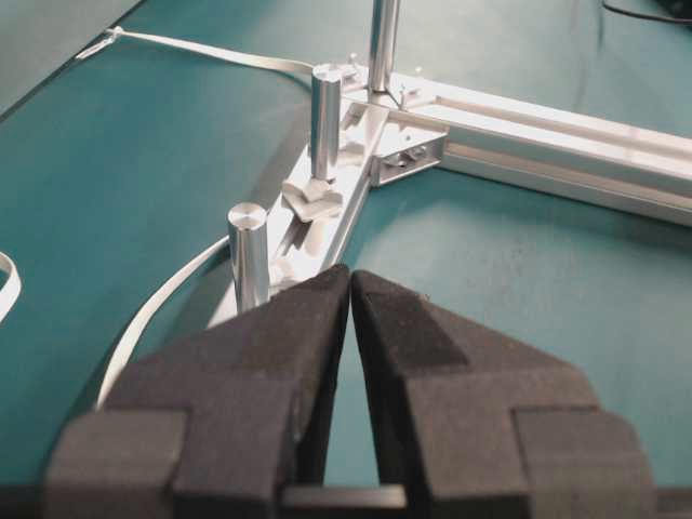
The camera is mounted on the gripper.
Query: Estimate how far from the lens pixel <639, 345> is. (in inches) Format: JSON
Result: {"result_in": 4.2}
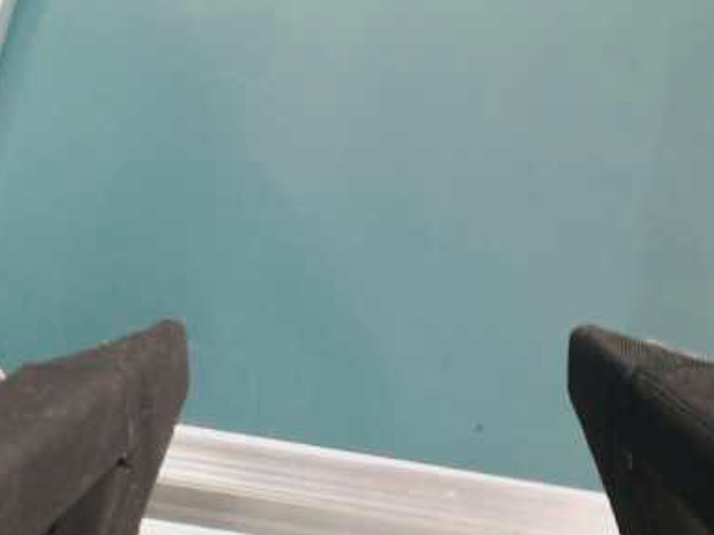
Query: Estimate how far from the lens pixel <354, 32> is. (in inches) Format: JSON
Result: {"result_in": 11.7}
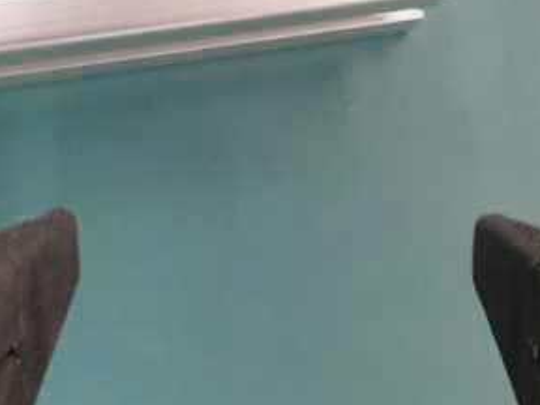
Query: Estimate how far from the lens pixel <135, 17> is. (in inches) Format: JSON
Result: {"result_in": 9.2}
